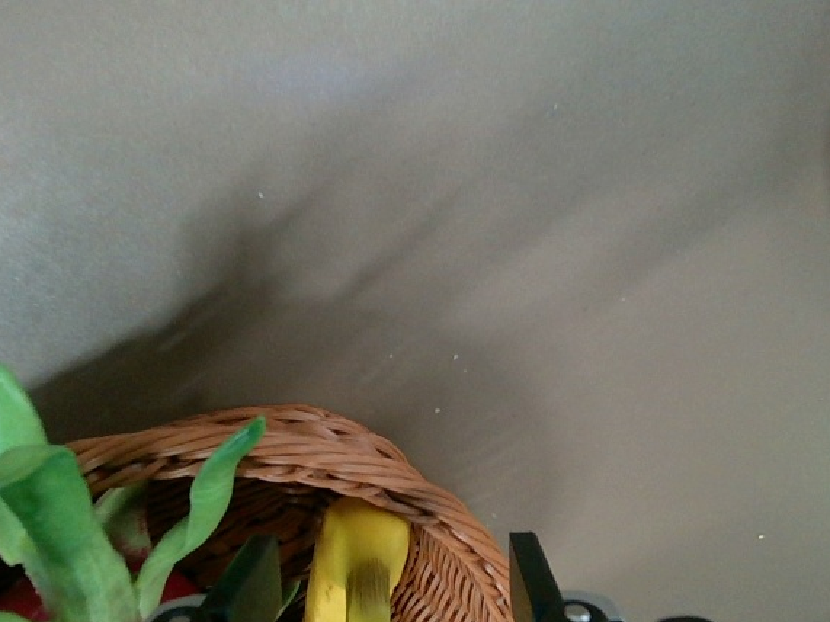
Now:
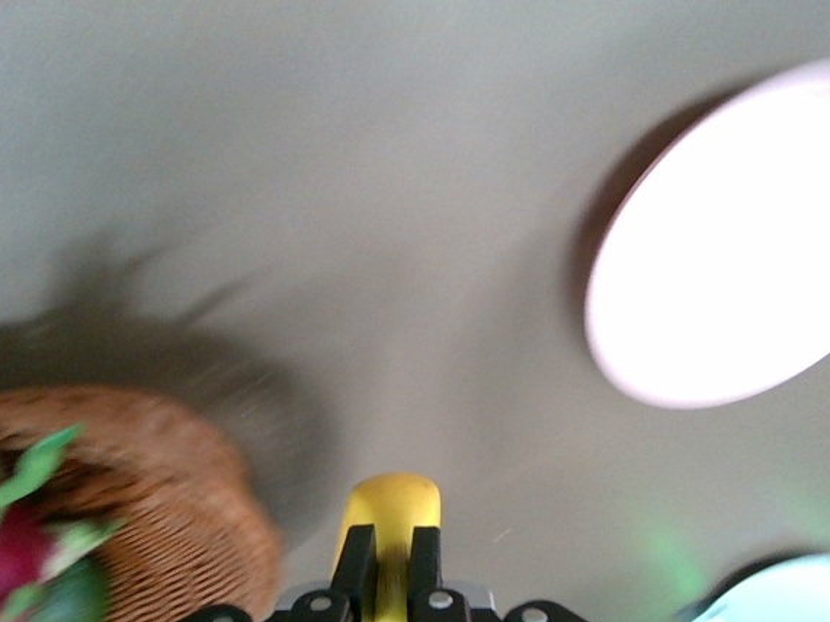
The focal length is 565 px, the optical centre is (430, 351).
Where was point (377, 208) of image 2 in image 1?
[595, 73]
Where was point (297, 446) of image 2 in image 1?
[503, 450]
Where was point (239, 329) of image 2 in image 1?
[423, 290]
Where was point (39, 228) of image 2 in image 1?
[167, 187]
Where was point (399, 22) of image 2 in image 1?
out of view
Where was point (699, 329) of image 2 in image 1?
out of view
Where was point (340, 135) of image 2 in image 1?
out of view
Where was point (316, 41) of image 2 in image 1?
out of view
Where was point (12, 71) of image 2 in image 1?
out of view
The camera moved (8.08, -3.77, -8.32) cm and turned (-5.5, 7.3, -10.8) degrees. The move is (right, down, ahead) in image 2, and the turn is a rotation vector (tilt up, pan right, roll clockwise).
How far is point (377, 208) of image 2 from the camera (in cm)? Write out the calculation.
In image 1: (595, 73)
Lens distortion: small
Without the rotation = (595, 73) rotated by (5.5, -7.3, 10.8) degrees = (580, 44)
Parallax in x = 580 - 377 = 203 px
Pixels from centre = 580 - 430 = 150 px
Depth = (focal length · move right - pixels from centre · move ahead) / parallax = (565 · 8.08 - 150 · (-8.32)) / 203 = (4565.2 - (-1248)) / 203 = 5813.2 / 203 = 28.6 cm
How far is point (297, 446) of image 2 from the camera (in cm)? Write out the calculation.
In image 1: (503, 450)
Lens distortion: small
Without the rotation = (503, 450) rotated by (5.5, -7.3, 10.8) degrees = (416, 400)
Parallax in x = 416 - 297 = 119 px
Pixels from centre = 416 - 430 = -14 px
Depth = (focal length · move right - pixels from centre · move ahead) / parallax = (565 · 8.08 - (-14) · (-8.32)) / 119 = (4565.2 - 116.48) / 119 = 4448.72 / 119 = 37.4 cm
